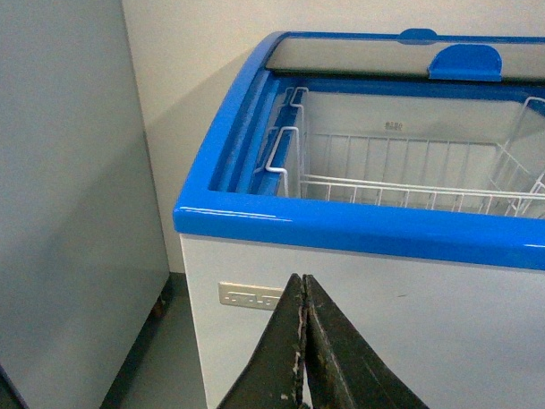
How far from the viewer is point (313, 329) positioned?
0.08 metres

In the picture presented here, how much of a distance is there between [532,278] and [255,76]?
346 millimetres

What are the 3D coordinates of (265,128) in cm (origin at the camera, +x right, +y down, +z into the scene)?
(-0.8, -8.3, 39.0)

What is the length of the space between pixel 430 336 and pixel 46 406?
69.6cm

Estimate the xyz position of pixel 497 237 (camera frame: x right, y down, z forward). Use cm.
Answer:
(14.7, 2.2, 23.3)

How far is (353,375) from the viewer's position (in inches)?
2.52

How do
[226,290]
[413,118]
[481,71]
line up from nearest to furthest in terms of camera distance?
1. [226,290]
2. [481,71]
3. [413,118]

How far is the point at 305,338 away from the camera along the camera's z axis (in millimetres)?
80

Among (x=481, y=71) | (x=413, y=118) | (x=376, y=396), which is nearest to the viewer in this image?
(x=376, y=396)

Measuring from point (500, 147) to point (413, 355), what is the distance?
585 mm

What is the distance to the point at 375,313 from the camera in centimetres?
27.9

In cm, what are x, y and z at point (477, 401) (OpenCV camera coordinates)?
(18.5, 17.8, 31.8)

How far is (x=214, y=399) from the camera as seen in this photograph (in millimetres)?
372

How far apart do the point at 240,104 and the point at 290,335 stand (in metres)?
0.33

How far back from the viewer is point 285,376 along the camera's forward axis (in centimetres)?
6.3

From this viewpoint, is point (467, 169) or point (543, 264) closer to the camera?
point (543, 264)

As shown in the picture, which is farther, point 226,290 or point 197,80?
point 197,80

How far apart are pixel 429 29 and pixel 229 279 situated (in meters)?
0.61

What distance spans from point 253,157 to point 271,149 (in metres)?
0.08

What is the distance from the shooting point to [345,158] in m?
0.78

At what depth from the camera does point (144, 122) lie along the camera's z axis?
0.89m

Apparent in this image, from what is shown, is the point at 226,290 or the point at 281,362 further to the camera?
the point at 226,290

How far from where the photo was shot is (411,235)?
237mm
